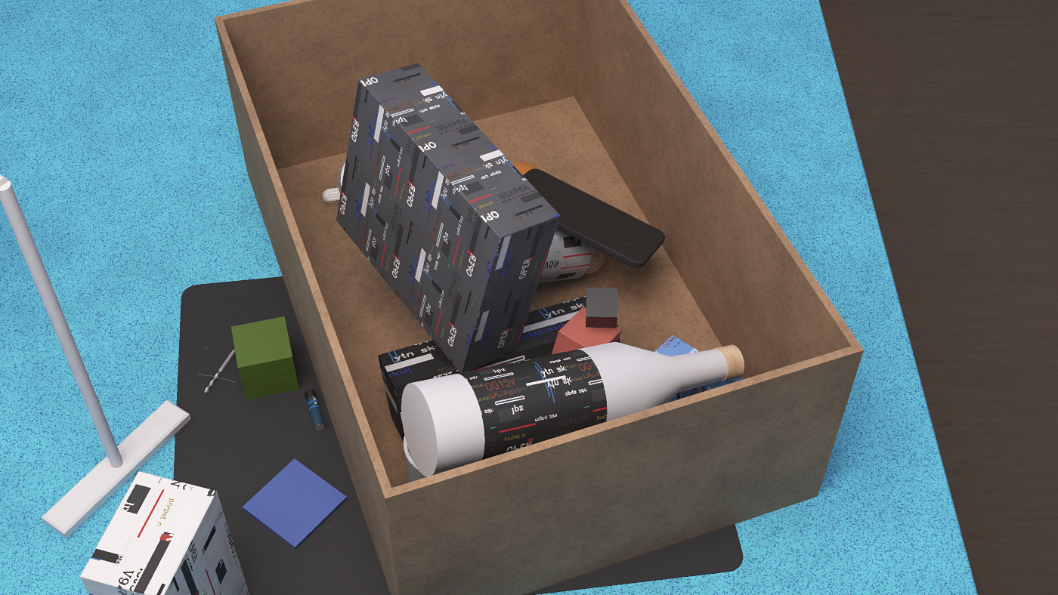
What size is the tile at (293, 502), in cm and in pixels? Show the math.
Physical size: about 6.7 cm
Edge pixels: (268, 528), (319, 477)
Size in the image = sqrt((319 - 268)^2 + (528 - 477)^2) = 72 px
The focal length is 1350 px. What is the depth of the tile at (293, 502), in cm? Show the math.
Distance = focal length * physical size / size in the image = 1350 * 6.7 / 72 = 125.6 cm
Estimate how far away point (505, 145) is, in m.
1.55
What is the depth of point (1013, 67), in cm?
291.0
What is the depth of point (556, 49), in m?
1.54
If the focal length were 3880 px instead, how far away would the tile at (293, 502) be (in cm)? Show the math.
Distance = focal length * physical size / size in the image = 3880 * 6.7 / 72 = 361.1 cm
